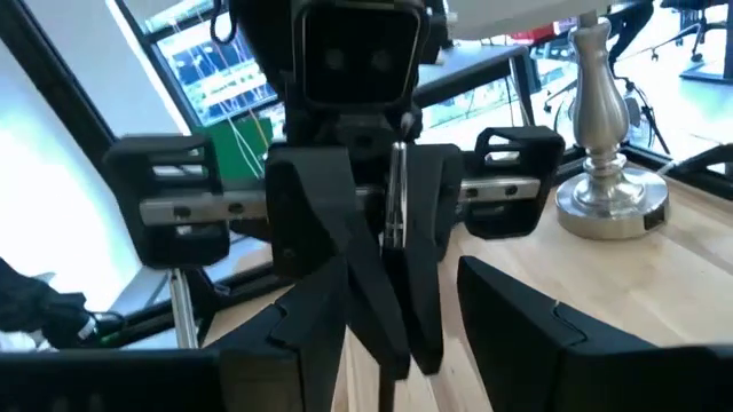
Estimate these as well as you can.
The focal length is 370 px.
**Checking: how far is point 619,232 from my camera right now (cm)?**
44.4

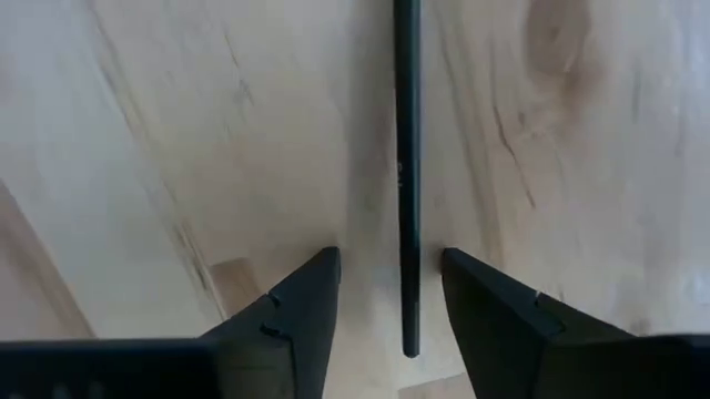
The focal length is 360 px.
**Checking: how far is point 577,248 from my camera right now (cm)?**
10.2

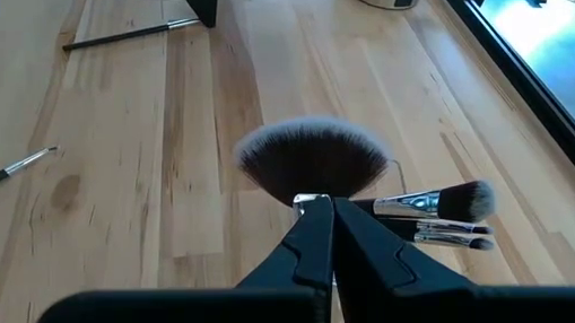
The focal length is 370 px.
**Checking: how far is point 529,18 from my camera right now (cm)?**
248.1

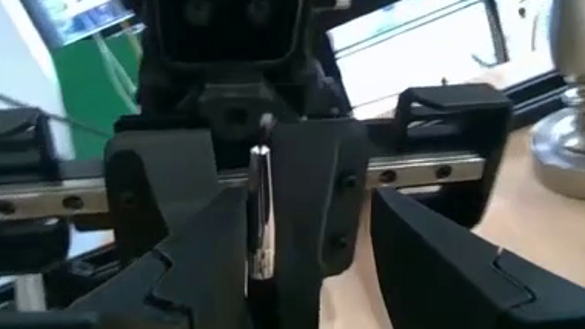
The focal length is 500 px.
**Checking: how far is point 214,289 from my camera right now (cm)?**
7.2

